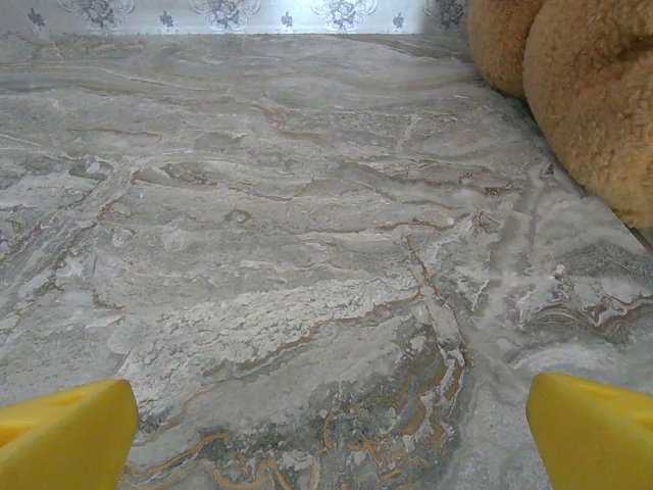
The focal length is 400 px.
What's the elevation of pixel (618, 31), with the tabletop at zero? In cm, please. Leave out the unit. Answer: 9.0
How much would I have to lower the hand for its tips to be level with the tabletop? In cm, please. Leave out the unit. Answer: 6.9
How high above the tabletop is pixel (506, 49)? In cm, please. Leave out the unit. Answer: 4.3
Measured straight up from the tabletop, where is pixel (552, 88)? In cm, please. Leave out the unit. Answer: 4.8
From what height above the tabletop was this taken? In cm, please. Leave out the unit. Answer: 16.2
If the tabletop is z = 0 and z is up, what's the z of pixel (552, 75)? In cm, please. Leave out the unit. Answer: 5.5
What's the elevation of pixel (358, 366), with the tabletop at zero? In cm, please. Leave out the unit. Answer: 0.0
